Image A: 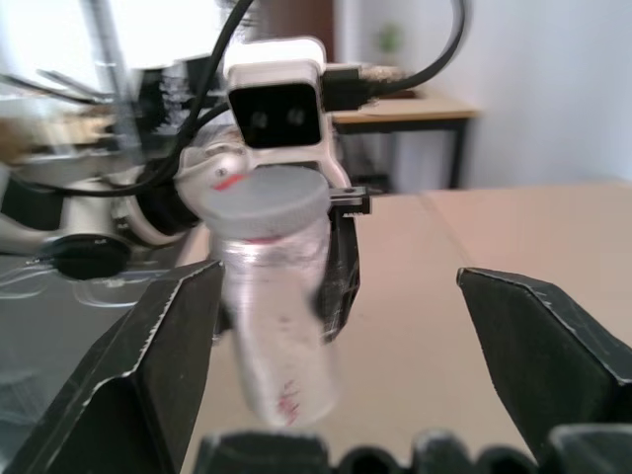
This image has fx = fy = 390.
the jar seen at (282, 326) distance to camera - 153 millimetres.
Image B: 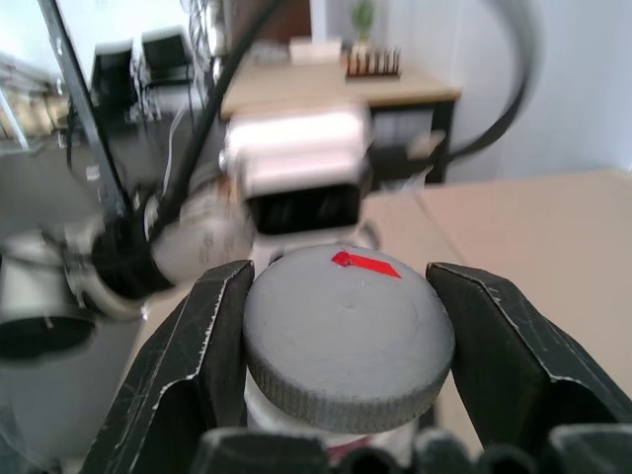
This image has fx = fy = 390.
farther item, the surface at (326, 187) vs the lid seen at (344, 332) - The surface at (326, 187).
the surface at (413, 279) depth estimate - 97 millimetres.
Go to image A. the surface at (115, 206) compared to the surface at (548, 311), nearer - The surface at (548, 311).
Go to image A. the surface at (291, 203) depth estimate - 140 millimetres.
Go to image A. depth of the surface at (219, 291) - 100 millimetres.
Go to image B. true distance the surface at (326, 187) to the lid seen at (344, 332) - 63 millimetres.
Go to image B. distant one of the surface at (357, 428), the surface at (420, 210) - The surface at (420, 210).
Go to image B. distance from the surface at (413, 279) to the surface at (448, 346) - 20 millimetres.
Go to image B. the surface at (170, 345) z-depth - 64 millimetres.
